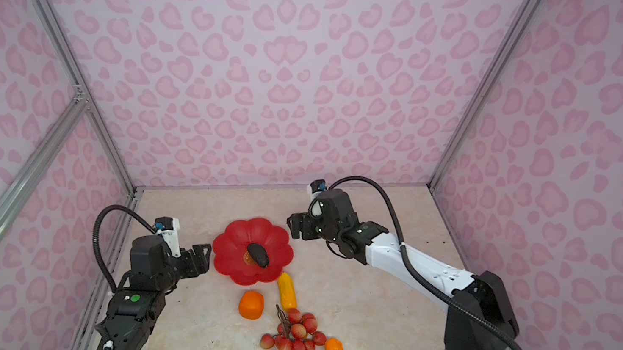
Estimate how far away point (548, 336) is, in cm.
78.0
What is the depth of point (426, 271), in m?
0.518
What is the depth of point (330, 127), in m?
1.078
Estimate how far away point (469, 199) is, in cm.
107.8
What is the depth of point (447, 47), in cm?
88.0
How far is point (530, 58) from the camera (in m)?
0.822
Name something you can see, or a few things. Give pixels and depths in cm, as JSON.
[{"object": "left aluminium frame post", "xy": [81, 89], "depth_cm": 92.2}]
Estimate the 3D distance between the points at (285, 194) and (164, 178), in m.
0.476
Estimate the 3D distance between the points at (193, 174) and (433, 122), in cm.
87.1
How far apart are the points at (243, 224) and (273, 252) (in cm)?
13.8
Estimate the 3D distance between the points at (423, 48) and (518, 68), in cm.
25.5
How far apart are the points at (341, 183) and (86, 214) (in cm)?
79.3
